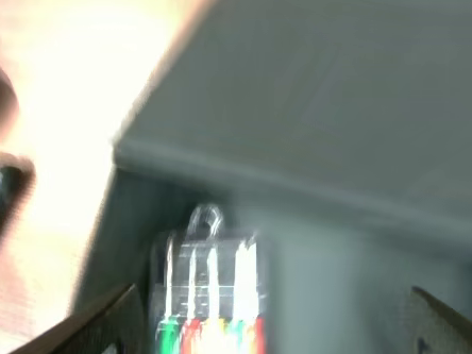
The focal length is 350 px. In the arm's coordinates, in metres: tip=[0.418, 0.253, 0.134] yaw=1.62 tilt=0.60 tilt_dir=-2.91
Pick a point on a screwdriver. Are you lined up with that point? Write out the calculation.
Screwdriver: at (9, 171)
Going straight down, the gripper lands at: (296, 262)
Gap right in the picture ~ -0.208 m
Gap up in the picture ~ 0.060 m
Picture right, in the arm's axes = (cos(yaw), sin(yaw)) = (cos(1.62), sin(1.62)) = (-0.049, 0.999)
Picture up, in the arm's axes = (-sin(yaw), cos(yaw)) = (-0.999, -0.049)
Move = gap right * picture right + gap up * picture up = -0.208 * (-0.049, 0.999) + 0.060 * (-0.999, -0.049) = (-0.050, -0.211) m
New position = tip + move = (0.418, 0.253) + (-0.050, -0.211) = (0.368, 0.042) m
Length of the move = sqrt((-0.050)**2 + (-0.211)**2) = 0.217 m
Lined up (within 0.02 m)? 0.217 >= 0.02, so no
